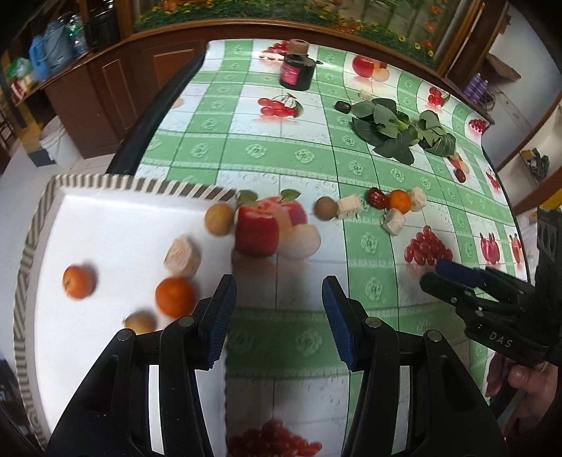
Q: Could you tell me the width of the brown fruit in inches?
A: 1.0
Q: how far between the brown fruit near (325, 208) and the beige block near (182, 256)
Report lengths in inches.
A: 5.3
Q: From the camera's point of view, is the brown fruit or the beige block farther away?
A: brown fruit
